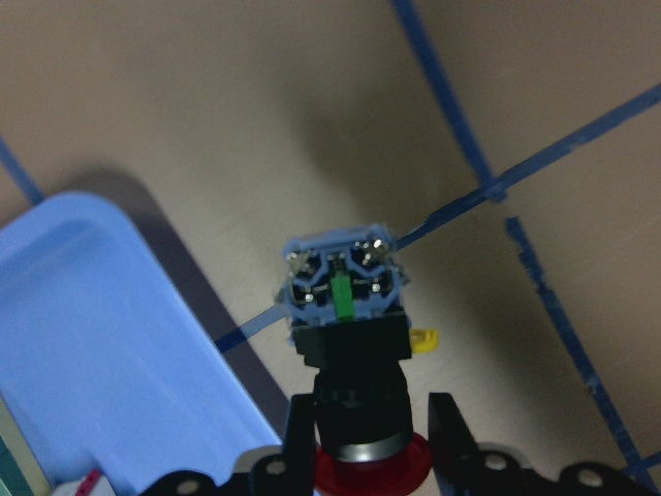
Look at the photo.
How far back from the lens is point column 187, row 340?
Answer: About 32.5 centimeters from the camera.
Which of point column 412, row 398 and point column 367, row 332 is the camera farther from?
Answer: Point column 412, row 398 is farther.
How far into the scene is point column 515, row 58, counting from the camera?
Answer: I'd estimate 27.7 centimeters.
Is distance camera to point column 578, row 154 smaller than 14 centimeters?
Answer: No
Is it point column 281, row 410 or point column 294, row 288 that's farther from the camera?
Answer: That's point column 281, row 410.
